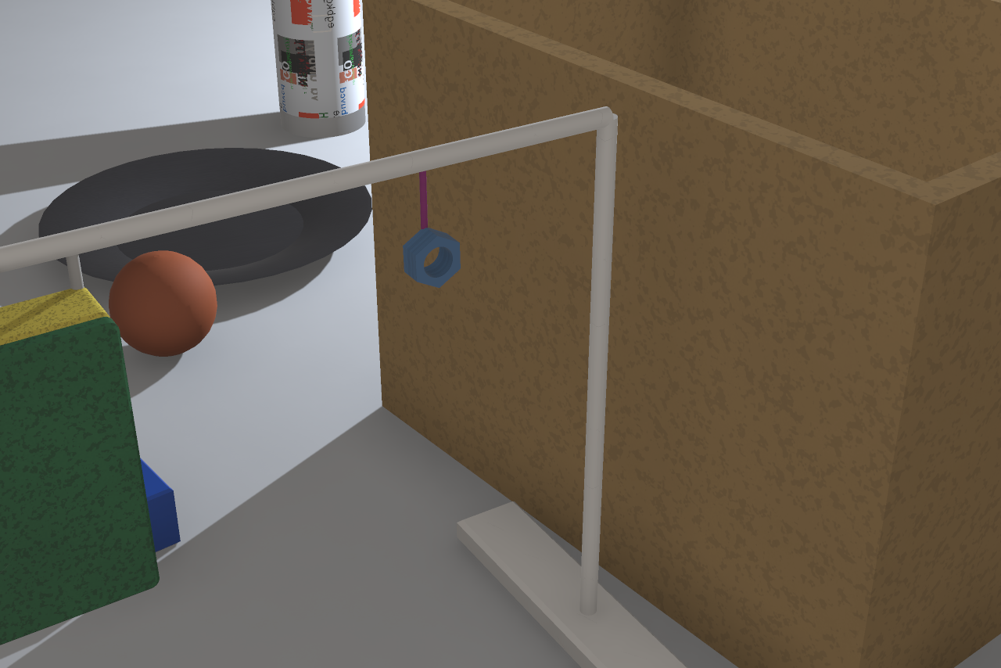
checking depth order, the ball @ (163, 303) or the nut @ (441, 264) nearer the camera?
Looking at the ball @ (163, 303) and the nut @ (441, 264), the camera sits closer to the nut.
depth from camera for the plate @ (218, 241)
(Unit: cm)
The plate @ (218, 241) lies at roughly 89 cm from the camera.
Along the viewing direction, how far away is the point at (514, 426), in cm?
The image puts the point at (514, 426) at a depth of 64 cm.
Is the point at (242, 184) more remote from the camera than the point at (995, 34)? (Y/N)
Y
From the camera's viewpoint, is the point at (813, 461) closer in than the point at (556, 267)? (Y/N)
Y
What's the camera depth reading for the point at (466, 379), in cm?
The point at (466, 379) has a depth from the camera of 66 cm.
How far back from the lens is the point at (967, 594), in cm?
Looking through the camera, the point at (967, 594) is about 55 cm away.
